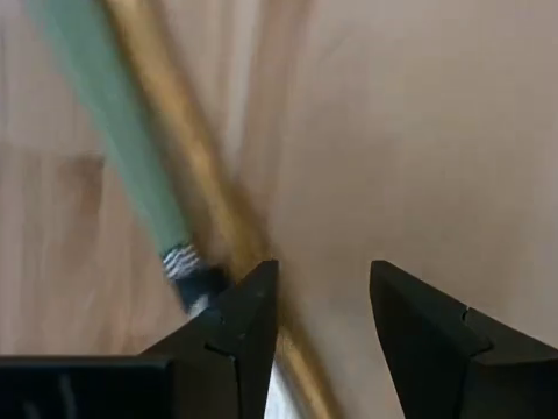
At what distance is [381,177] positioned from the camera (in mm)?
116

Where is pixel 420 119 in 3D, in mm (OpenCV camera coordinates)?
(43, -27, 112)

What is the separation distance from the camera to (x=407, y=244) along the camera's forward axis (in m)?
0.12

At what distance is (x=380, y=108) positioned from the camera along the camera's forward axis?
4.44 inches

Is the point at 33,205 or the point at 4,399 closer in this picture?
the point at 4,399

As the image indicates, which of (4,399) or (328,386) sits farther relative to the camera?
(328,386)

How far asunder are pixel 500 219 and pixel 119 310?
12.7 cm

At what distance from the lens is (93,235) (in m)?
0.13

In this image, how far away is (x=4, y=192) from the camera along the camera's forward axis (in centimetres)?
12.8

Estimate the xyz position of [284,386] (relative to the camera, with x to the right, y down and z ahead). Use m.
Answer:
(0.002, 0.059, 0.125)

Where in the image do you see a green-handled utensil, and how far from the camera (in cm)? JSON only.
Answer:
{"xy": [117, 128], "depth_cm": 11.9}

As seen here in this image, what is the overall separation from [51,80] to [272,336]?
106 millimetres

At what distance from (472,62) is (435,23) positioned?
0.62 inches

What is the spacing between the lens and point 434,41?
0.11 metres

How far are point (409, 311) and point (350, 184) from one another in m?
0.05

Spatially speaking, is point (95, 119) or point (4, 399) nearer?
point (4, 399)

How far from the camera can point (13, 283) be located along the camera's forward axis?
0.432ft

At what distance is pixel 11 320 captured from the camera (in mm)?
133
